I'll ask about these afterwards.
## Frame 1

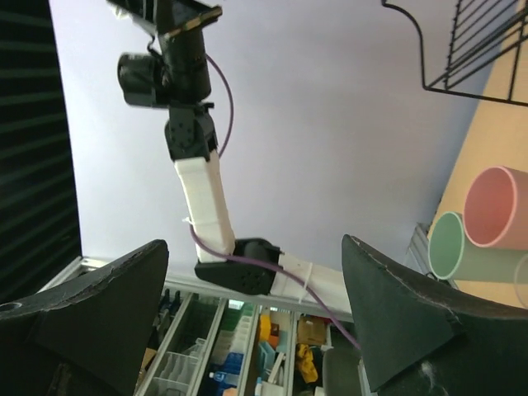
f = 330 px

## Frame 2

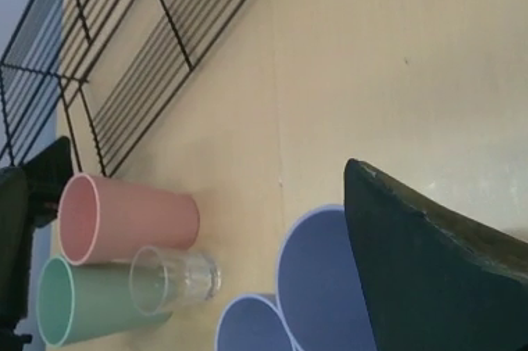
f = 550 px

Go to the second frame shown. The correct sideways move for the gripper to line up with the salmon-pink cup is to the left.
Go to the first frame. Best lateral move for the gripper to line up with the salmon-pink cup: right.
